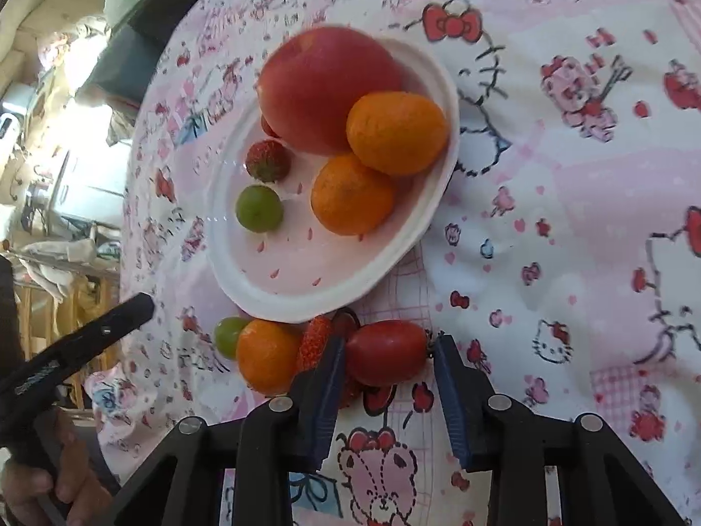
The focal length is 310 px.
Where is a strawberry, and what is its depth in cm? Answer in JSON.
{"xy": [314, 337], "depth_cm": 13.7}
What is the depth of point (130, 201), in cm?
32.4
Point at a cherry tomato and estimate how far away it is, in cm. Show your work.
Position in the image: (386, 352)
Opposite edges: (385, 320), (388, 385)
Size in the image = √((388 − 385)² + (385 − 320)²) = 65 px
Physical size ≈ 2.9 cm
Depth = focal length × physical size ÷ size in the image = 310 × 2.9 ÷ 65 = 13.8 cm
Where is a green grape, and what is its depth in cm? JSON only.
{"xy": [228, 335], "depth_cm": 17.5}
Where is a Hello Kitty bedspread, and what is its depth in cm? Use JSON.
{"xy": [630, 183], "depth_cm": 9.4}
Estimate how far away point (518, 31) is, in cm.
12.4
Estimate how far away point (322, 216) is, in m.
0.152
